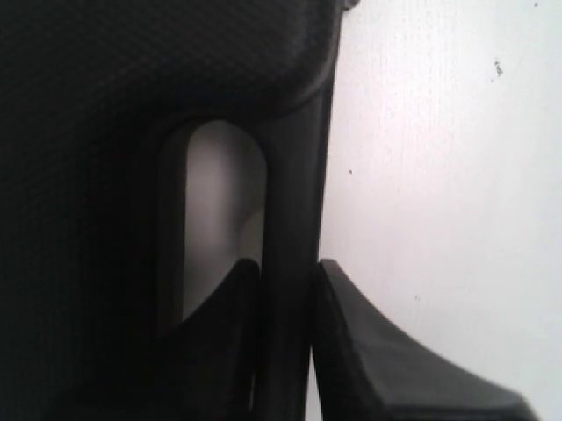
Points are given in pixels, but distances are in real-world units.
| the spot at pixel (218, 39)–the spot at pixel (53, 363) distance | 8 centimetres |
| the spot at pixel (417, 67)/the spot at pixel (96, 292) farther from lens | the spot at pixel (417, 67) |
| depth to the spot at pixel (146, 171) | 9 centimetres |
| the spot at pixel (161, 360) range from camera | 7 centimetres |
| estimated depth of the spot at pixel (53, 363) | 9 centimetres |
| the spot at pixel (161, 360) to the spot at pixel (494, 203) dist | 11 centimetres |
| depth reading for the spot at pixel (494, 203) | 14 centimetres |
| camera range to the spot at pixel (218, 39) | 8 centimetres |
